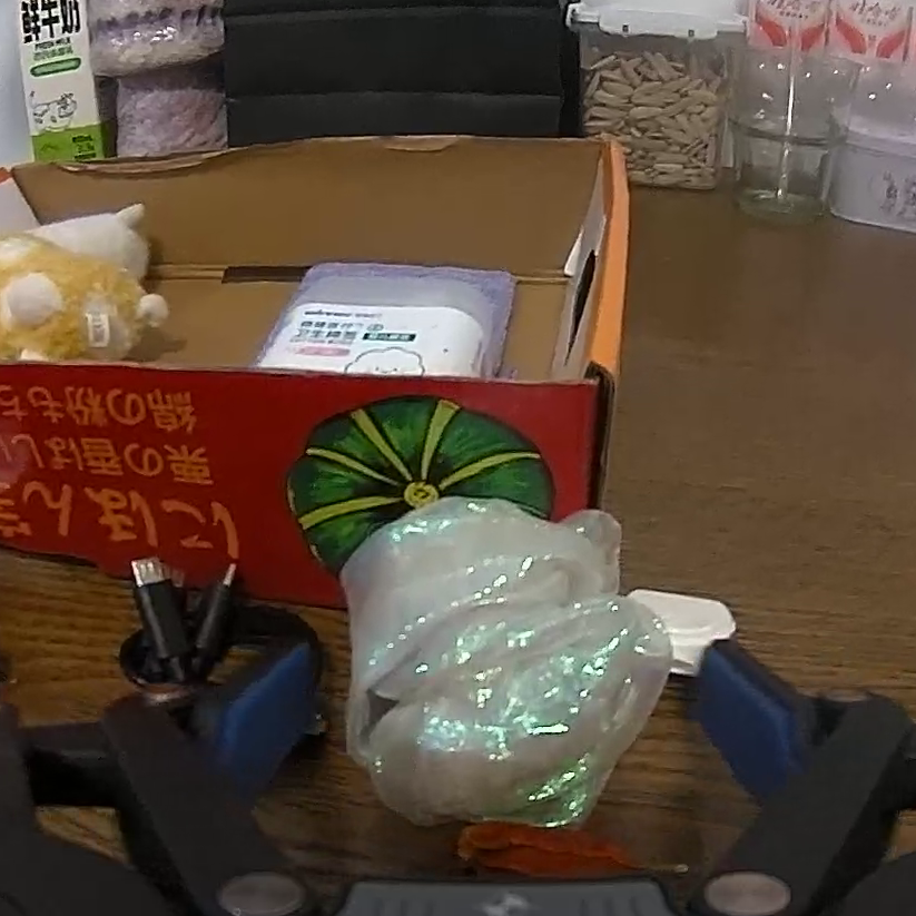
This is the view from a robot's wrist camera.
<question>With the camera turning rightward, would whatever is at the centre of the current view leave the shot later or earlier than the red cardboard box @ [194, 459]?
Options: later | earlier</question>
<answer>later</answer>
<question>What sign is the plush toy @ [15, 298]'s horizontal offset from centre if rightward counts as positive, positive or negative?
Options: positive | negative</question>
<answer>negative</answer>
